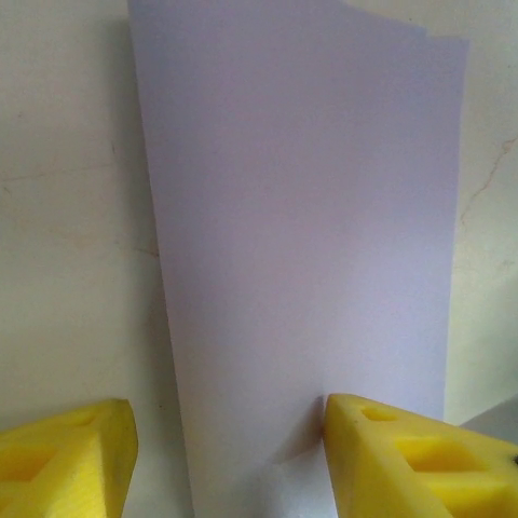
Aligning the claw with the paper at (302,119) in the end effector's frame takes 17 mm to the right and 59 mm up.
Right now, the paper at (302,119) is 68 mm from the gripper tips.
